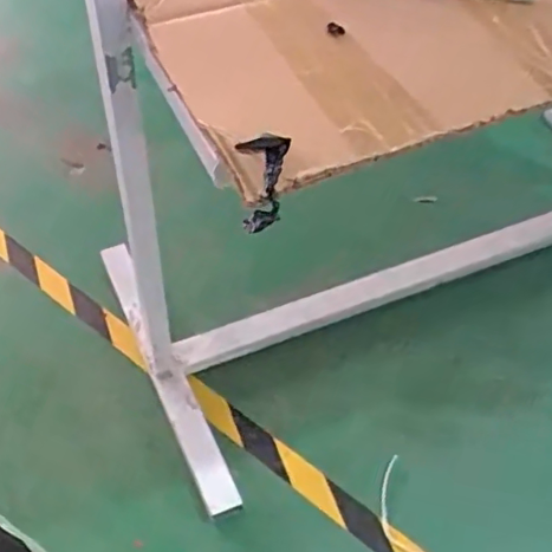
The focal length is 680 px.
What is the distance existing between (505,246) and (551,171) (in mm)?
192

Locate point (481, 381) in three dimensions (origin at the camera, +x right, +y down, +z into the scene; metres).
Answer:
(0.287, 0.151, 1.035)

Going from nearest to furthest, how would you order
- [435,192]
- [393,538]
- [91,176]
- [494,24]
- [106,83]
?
1. [494,24]
2. [106,83]
3. [393,538]
4. [435,192]
5. [91,176]

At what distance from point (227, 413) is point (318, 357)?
16.3cm

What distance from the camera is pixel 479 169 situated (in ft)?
4.059

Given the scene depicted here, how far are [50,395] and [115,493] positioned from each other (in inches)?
6.99

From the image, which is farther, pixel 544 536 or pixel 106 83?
pixel 544 536

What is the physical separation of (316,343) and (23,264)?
531mm

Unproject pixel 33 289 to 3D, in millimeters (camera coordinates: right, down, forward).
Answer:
(-416, 23, 1113)

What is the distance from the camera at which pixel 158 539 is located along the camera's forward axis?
0.887 metres

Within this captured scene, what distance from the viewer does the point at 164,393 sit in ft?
3.232

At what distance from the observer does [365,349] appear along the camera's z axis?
1062mm

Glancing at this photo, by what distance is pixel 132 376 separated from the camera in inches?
39.88

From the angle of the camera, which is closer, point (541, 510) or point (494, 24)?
point (494, 24)

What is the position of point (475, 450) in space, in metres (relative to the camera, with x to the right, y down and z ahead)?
(0.272, 0.246, 1.013)

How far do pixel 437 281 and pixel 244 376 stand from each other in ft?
1.162

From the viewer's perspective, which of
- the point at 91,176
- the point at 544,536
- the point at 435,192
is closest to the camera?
the point at 544,536

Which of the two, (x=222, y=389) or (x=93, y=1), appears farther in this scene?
(x=222, y=389)

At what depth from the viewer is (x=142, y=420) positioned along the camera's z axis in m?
0.964

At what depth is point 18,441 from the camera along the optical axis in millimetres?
937

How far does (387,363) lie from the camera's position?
1048mm

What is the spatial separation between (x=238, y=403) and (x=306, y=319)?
166mm

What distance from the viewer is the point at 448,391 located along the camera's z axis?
102.9cm
